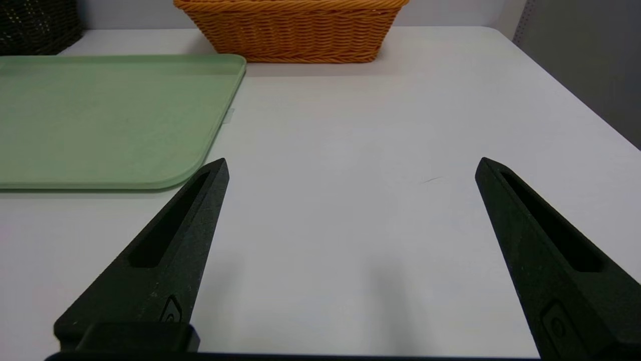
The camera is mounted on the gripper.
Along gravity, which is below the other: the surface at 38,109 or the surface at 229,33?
surface at 38,109
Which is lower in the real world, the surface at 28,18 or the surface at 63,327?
surface at 28,18
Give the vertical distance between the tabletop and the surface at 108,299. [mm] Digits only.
123
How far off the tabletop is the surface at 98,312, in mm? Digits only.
124
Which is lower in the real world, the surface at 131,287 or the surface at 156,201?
surface at 156,201
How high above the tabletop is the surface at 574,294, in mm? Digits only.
119
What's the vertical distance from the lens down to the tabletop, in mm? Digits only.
183
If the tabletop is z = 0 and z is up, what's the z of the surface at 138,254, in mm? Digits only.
119
